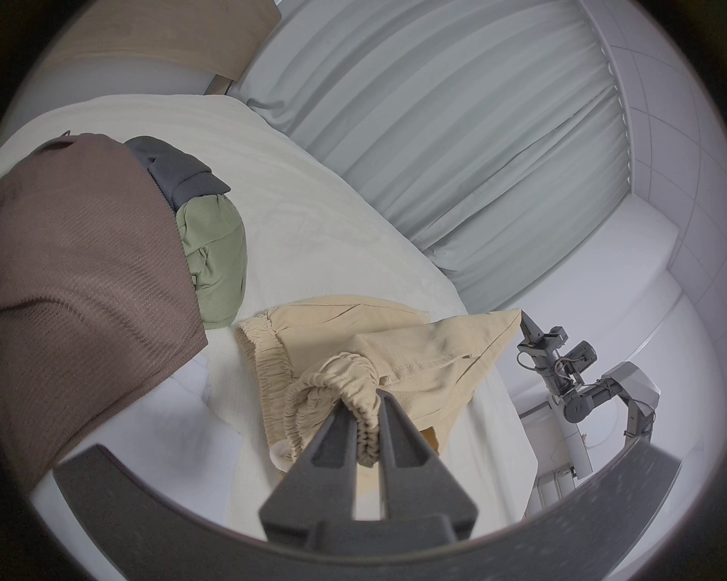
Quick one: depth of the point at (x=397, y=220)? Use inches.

48.2

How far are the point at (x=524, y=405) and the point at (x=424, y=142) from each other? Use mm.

2699

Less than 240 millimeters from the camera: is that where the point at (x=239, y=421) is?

Yes

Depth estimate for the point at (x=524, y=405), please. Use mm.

1635

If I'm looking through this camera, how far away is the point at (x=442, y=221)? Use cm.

119.9

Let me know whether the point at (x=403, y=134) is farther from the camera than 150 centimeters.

No

